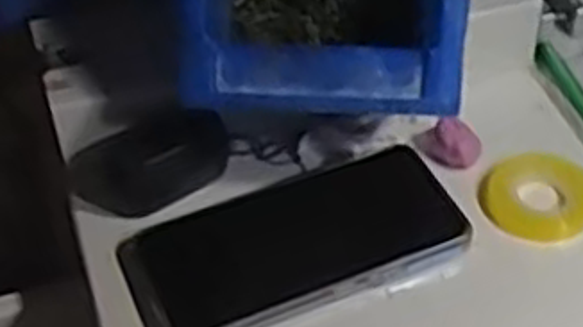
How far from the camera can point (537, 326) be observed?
0.458 meters

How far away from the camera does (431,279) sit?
48.5 centimetres

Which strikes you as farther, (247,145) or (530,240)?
(247,145)

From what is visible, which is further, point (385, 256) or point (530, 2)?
point (530, 2)

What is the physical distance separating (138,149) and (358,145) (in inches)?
4.22

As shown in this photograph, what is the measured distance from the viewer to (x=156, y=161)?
1.636 feet

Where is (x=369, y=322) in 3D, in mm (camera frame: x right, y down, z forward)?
(35, 72, 480)

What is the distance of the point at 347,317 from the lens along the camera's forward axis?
47.7 cm

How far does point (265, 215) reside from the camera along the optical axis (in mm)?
501

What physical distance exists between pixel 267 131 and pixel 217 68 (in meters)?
0.092

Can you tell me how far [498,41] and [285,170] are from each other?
135mm

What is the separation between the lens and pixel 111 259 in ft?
1.646

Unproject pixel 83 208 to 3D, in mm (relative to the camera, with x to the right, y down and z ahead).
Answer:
(-100, 22, 519)

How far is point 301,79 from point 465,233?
106 mm

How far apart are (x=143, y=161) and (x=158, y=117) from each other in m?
0.027

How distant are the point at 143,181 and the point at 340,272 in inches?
4.05

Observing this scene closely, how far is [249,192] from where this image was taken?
1.709 ft

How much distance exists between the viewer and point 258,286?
1.535 feet

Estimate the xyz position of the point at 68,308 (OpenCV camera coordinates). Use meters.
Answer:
(-0.116, 0.076, 0.563)

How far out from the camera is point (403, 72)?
0.460m

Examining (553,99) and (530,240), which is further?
(553,99)
